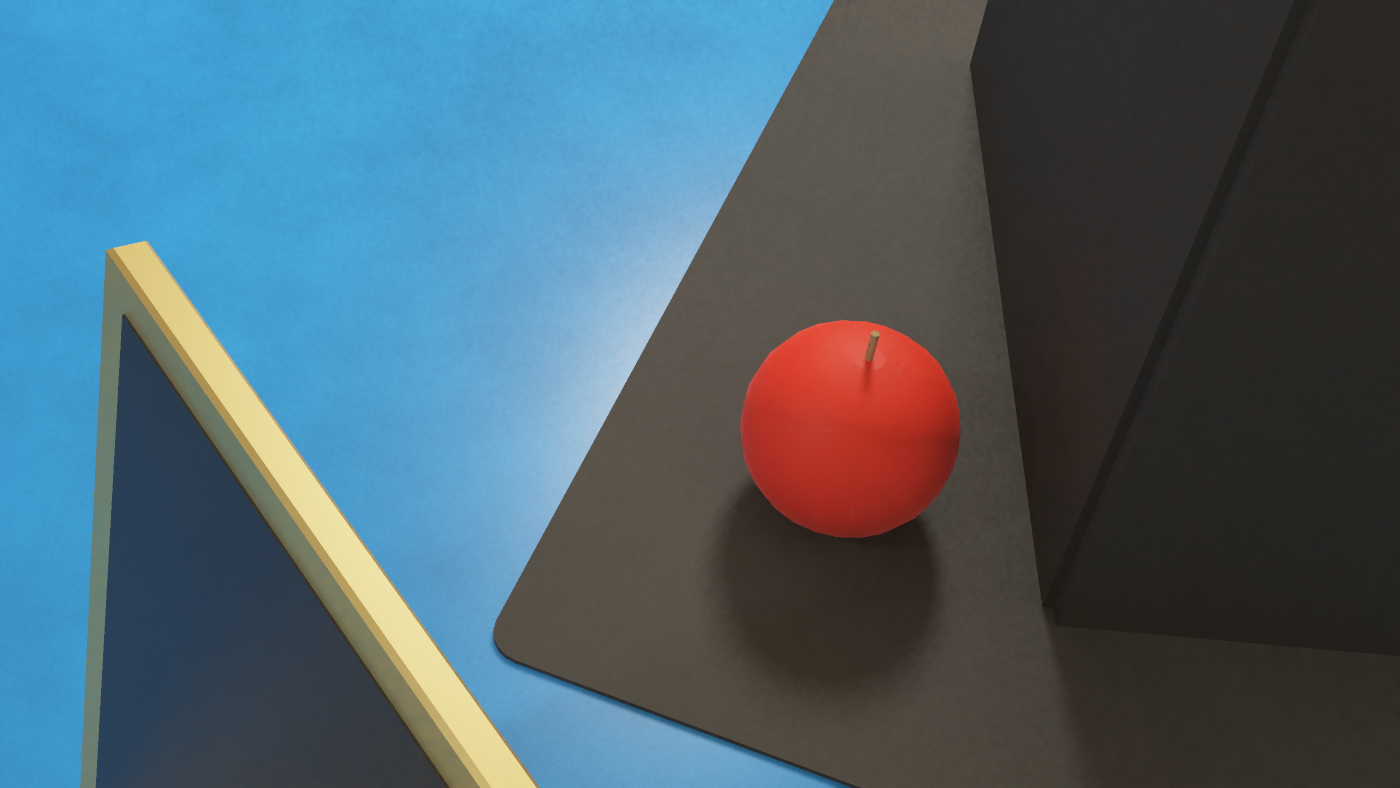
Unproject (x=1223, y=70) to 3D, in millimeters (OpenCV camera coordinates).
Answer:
(127, -79, 471)

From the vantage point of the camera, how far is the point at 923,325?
669 millimetres

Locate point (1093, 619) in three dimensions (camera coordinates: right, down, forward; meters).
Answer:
(0.118, 0.068, 0.582)

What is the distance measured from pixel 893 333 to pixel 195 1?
0.329 meters

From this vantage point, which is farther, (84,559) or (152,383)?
(84,559)

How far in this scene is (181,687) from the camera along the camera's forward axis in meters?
0.378

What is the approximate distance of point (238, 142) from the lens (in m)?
0.692

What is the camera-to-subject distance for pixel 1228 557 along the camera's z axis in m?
0.560

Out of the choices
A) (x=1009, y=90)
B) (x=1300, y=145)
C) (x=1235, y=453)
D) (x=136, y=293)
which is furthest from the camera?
(x=1009, y=90)

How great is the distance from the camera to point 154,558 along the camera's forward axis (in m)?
0.372

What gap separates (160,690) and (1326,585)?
343 millimetres

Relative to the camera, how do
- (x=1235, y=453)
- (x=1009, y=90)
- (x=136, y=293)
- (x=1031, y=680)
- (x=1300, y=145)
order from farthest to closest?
(x=1009, y=90), (x=1031, y=680), (x=1235, y=453), (x=1300, y=145), (x=136, y=293)

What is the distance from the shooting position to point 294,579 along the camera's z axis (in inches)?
12.55

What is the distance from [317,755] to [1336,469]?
31.6 cm

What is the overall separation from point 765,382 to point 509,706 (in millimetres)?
121

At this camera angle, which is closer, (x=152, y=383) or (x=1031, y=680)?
(x=152, y=383)

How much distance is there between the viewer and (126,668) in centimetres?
40.3

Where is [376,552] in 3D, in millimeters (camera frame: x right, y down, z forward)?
(-96, 47, 574)

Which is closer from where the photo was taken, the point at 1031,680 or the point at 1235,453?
the point at 1235,453

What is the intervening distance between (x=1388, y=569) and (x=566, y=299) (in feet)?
0.905

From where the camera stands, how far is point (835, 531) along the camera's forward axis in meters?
0.576

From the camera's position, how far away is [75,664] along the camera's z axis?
1.754 feet

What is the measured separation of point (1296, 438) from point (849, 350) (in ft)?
0.420
